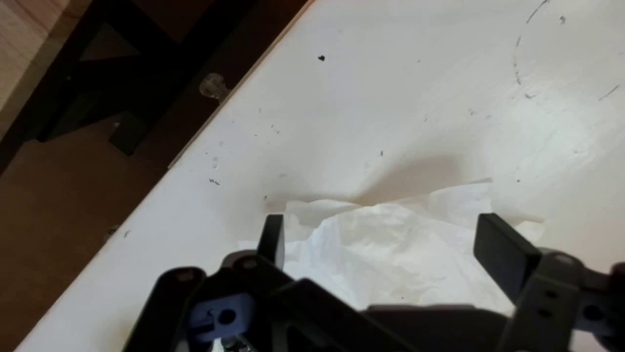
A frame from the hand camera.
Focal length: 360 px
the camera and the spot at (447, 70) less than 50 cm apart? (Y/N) Y
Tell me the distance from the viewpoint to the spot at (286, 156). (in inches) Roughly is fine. I'd estimate 10 in.
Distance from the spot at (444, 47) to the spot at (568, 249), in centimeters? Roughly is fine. That's roughly 19 cm.
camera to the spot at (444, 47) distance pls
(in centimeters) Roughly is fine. It's roughly 22 cm from the lens.
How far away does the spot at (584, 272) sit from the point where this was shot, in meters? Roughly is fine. Somewhere near 0.11 m.
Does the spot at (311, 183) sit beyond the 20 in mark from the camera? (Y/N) N
